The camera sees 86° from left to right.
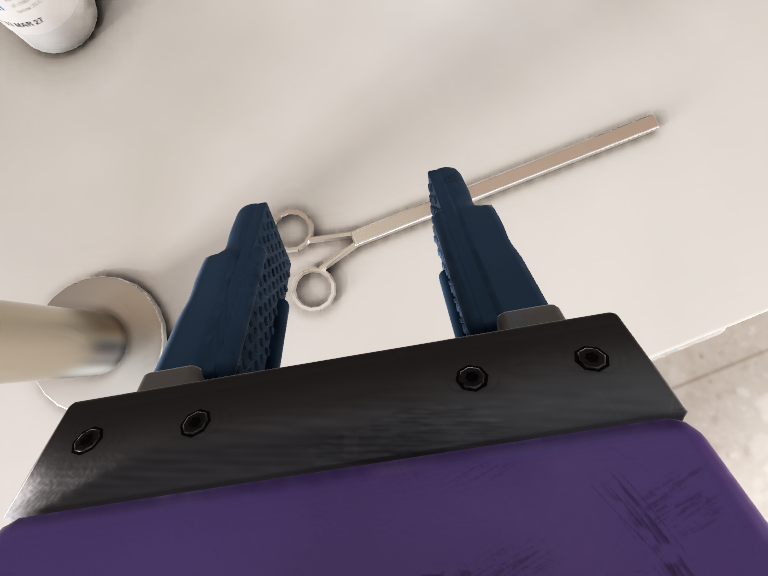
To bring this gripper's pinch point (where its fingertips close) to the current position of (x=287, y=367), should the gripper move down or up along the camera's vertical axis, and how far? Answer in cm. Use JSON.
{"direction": "down", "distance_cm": 3.8}

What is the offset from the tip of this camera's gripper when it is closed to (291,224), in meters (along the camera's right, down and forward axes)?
(-0.060, -0.023, 0.163)

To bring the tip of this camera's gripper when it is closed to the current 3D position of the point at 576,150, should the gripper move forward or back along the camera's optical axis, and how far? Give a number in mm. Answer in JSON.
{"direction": "forward", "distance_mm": 157}

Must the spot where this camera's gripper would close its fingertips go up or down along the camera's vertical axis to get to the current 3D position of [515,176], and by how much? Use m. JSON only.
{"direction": "up", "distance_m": 0.058}

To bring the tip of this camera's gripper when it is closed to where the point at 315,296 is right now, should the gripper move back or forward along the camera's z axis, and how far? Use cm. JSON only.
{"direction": "forward", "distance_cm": 15.4}

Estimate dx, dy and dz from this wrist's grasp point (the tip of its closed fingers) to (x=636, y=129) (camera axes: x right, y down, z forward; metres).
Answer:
(0.199, -0.094, 0.157)

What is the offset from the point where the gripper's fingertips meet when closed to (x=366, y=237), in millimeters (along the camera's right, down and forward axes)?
(-2, -12, 153)

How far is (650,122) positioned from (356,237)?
23.6cm

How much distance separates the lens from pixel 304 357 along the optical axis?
299 mm

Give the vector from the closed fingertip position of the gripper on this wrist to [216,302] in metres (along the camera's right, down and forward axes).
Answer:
(-0.031, 0.028, -0.048)

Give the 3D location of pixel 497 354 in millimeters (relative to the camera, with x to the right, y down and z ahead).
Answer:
(18, 10, 65)

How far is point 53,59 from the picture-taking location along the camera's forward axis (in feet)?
1.12

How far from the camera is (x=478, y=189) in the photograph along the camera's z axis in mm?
306

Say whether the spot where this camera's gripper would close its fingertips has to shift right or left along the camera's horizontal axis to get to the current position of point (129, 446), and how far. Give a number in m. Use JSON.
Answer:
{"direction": "left", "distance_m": 0.028}

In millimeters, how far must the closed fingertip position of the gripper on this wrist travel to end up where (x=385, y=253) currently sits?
157

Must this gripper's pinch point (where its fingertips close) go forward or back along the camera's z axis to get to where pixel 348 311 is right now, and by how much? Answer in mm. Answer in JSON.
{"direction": "forward", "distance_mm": 151}

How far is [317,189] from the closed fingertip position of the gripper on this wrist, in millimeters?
178

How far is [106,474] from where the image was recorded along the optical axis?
0.06 m
